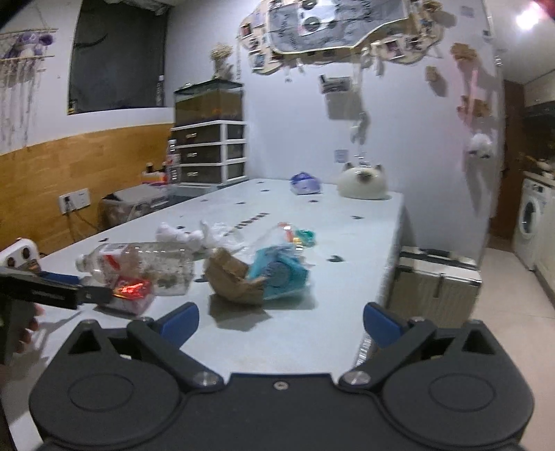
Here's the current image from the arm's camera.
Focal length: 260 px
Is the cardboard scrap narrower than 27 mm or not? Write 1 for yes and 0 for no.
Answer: 0
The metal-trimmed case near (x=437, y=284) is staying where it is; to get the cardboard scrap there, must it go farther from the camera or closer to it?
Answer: Farther.
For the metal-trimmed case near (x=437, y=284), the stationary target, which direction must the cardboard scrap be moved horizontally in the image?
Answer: Right.
